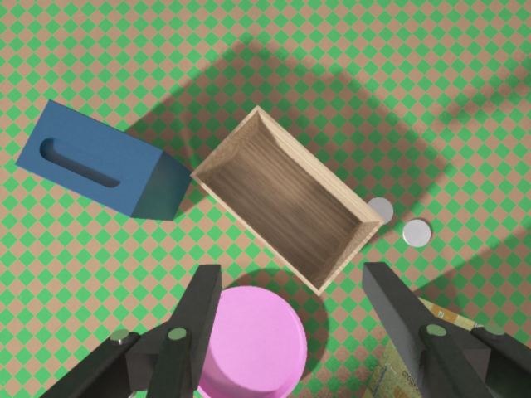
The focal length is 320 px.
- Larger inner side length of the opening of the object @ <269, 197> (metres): 0.10 m
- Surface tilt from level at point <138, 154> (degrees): 0°
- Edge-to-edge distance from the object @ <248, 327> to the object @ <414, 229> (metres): 0.10 m
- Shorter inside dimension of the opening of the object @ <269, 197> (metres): 0.06 m
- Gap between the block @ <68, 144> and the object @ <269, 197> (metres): 0.01 m
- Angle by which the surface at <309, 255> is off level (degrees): 0°
